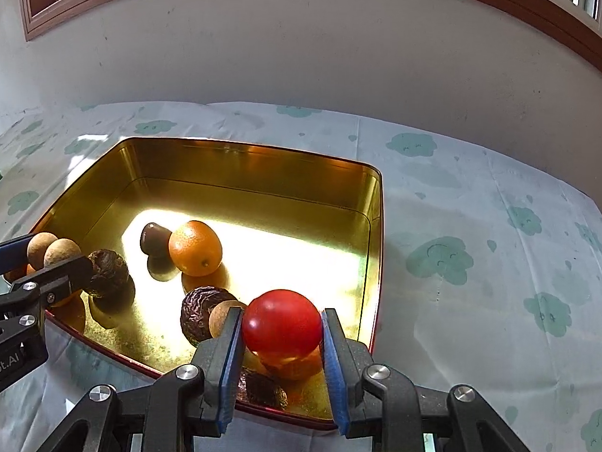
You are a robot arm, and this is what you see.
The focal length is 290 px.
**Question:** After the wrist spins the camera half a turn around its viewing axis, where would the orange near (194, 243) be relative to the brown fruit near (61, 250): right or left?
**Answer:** left

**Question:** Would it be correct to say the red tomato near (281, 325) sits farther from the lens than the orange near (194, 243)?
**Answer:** no

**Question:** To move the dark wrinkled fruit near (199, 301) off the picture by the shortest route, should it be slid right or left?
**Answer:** left

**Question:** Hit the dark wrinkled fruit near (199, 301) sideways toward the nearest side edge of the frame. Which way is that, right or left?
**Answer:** left

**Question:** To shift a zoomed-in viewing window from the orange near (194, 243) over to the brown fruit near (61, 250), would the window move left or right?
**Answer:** left

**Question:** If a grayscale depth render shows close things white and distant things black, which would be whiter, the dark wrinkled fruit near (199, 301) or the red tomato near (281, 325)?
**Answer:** the red tomato

